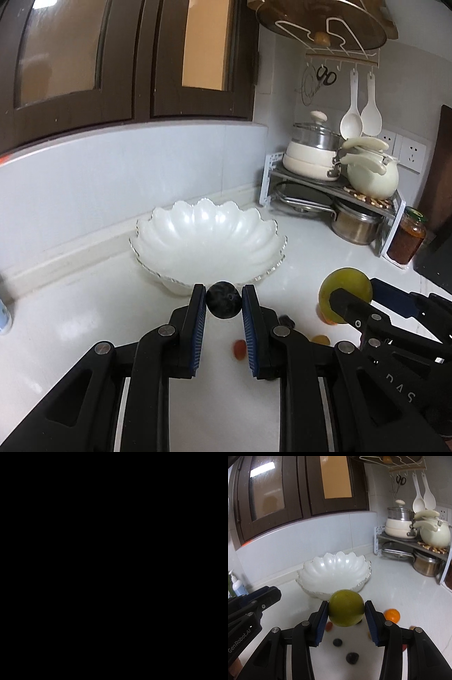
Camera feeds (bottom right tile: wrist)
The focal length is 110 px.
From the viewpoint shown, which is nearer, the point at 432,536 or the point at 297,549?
the point at 432,536

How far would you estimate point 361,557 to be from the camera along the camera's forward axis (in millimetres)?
441

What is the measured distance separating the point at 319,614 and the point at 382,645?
0.061 m

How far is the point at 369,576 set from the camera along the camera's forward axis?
12.83 inches

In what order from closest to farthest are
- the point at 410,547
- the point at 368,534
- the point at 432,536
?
the point at 432,536 < the point at 410,547 < the point at 368,534

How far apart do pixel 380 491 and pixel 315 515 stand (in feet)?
1.341

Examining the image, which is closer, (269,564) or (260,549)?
(260,549)

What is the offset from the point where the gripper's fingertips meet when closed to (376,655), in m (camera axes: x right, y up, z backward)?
(0.068, -0.149, -0.037)

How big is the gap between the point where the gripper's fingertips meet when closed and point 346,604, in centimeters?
2.4

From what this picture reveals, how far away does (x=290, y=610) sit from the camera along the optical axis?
31.9 cm

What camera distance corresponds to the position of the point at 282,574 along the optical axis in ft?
1.505

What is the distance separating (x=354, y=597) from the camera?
11.0 centimetres

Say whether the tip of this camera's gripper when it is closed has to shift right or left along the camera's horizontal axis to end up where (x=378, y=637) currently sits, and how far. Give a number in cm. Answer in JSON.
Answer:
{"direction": "right", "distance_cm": 1.8}

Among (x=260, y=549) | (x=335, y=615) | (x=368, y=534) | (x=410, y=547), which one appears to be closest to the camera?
(x=335, y=615)

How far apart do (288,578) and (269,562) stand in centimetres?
12.3

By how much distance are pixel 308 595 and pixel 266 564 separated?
0.843 ft

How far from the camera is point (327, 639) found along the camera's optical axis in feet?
0.725

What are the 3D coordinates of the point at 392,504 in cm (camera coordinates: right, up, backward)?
(34.1, 43.3, -54.8)

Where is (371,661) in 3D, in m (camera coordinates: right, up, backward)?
(0.064, -0.201, -0.153)

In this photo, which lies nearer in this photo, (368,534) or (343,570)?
(343,570)

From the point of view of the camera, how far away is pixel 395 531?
0.416 meters

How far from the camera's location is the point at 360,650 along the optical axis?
18.4 cm

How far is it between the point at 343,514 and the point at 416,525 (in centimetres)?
34.3

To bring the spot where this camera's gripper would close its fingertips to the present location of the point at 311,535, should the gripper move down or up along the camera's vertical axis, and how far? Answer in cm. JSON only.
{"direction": "up", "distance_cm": 19.0}

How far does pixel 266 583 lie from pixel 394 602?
1.825 feet

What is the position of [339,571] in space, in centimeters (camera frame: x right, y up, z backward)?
(-0.5, -1.5, -47.8)

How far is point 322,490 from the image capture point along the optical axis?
0.429 meters
